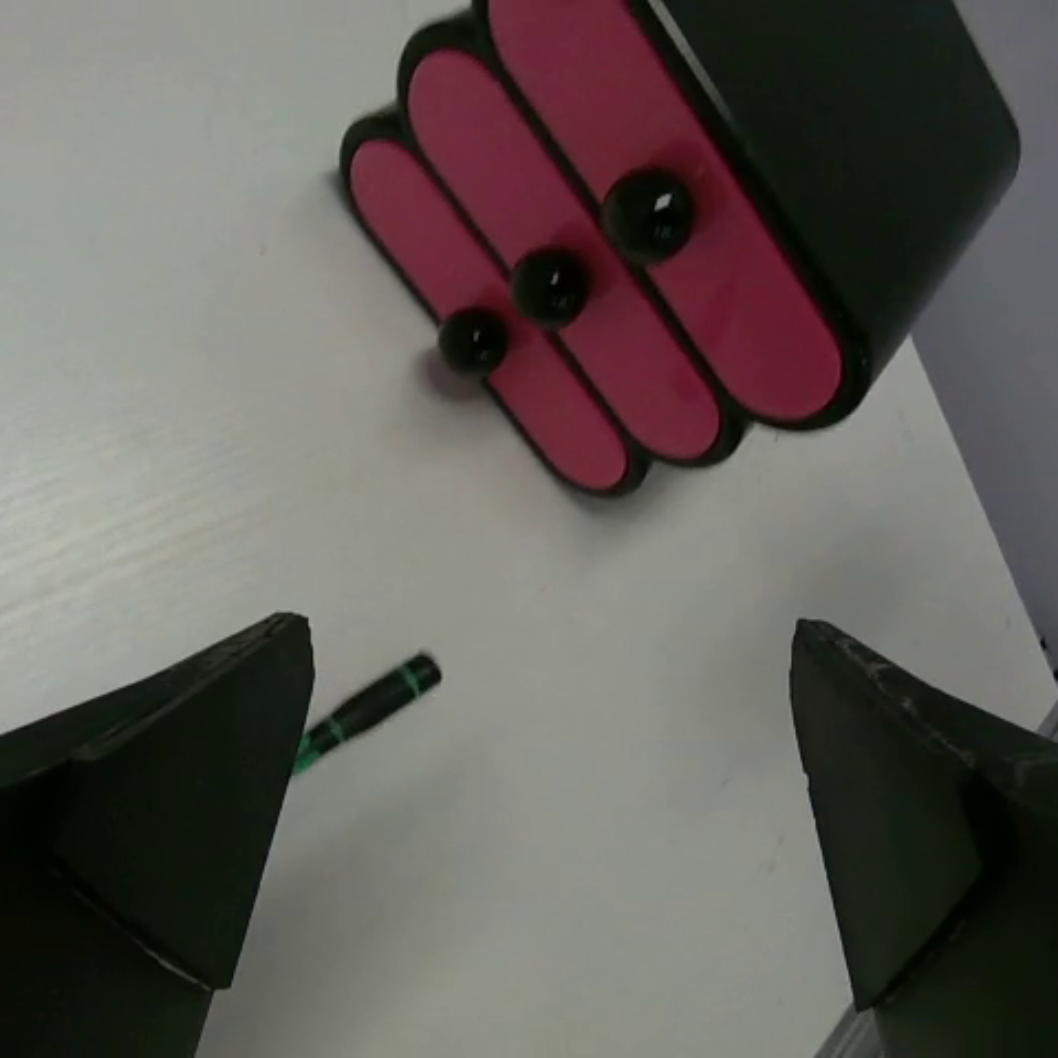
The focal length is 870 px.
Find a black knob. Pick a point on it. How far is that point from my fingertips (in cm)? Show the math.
Where the fingertips would meet: pixel (547, 635), depth ≈ 14.9 cm
Black knob: pixel (646, 214), depth ≈ 27.3 cm
Forward = object depth − fingertip depth = 27.3 − 14.9 = 12.4 cm
Right of the fingertips ≈ 2.7 cm
Down from the fingertips ≈ -11.9 cm
Straight-line distance = √(forward² + right² + down²) = √(12.4² + 2.7² + (-11.9)²) = 17.4 cm
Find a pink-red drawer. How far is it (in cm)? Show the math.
Position in the image: (415, 225)
Opposite edges: (348, 136), (616, 492)
Span in the image = √((616 − 348)² + (492 − 136)²) = 446 px
True span ≈ 19.1 cm
Depth = focal length × true span ÷ span in the image = 870 × 19.1 ÷ 446 = 37.3 cm
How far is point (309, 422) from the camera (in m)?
0.359
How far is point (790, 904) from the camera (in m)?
0.471
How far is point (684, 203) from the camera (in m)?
0.277
